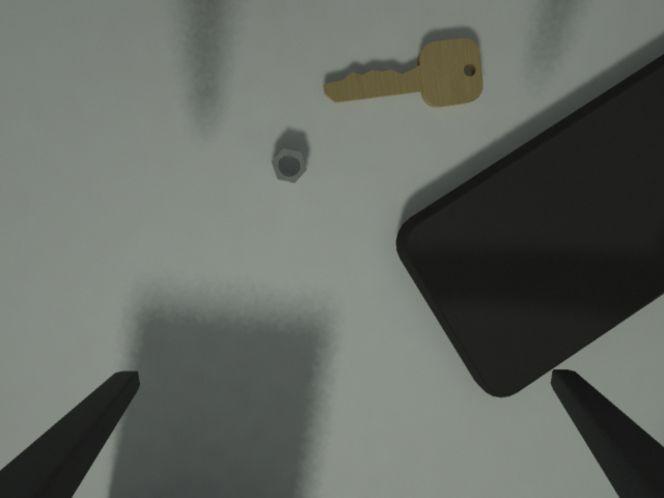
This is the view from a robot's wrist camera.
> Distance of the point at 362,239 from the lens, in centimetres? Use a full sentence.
Seen from the camera, the point at 362,239 lies at a depth of 17.0cm.
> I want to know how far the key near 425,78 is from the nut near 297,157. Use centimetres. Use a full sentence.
Taking depth into account, the key near 425,78 and the nut near 297,157 are 4.8cm apart.
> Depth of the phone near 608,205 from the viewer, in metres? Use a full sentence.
The range from the camera to the phone near 608,205 is 0.169m.
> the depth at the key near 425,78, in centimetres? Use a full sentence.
The camera is separated from the key near 425,78 by 16.2cm.
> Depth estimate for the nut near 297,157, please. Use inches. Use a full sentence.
Seen from the camera, the nut near 297,157 lies at a depth of 6.3in.
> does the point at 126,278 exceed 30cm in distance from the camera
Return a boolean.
false
